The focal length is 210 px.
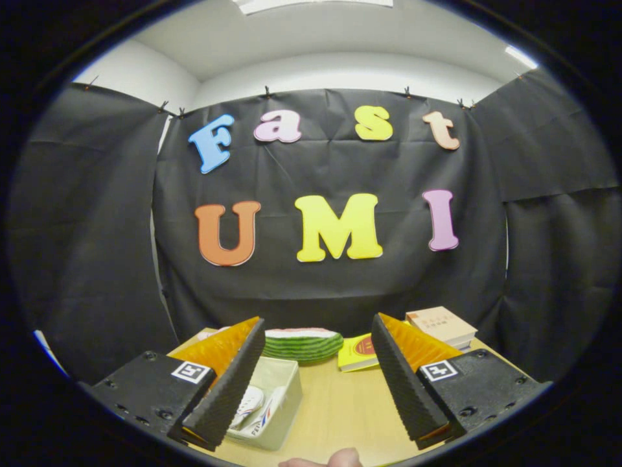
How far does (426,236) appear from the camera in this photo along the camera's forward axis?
850mm

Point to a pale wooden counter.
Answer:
(344, 408)

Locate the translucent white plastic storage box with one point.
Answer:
(279, 405)

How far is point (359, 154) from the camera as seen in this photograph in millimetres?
922

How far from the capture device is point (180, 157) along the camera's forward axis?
1.02m

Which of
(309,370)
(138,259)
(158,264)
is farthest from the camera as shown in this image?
(158,264)

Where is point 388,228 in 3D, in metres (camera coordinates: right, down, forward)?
(0.336, -0.026, 0.882)

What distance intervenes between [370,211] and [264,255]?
517 mm

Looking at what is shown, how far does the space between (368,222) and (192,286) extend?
0.90 meters

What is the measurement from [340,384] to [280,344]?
0.23 meters

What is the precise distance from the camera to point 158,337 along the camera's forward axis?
2.434 ft

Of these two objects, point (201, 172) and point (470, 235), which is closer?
point (470, 235)

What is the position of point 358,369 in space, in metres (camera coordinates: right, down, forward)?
(0.139, 0.466, 0.502)

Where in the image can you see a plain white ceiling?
(319, 39)

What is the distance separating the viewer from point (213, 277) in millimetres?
907

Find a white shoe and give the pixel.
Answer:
[250,403]

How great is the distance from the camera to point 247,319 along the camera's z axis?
868 millimetres

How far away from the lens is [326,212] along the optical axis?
916 mm

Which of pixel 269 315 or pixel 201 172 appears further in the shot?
pixel 201 172

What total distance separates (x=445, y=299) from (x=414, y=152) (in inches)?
33.12

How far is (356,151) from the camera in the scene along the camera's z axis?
92.4cm
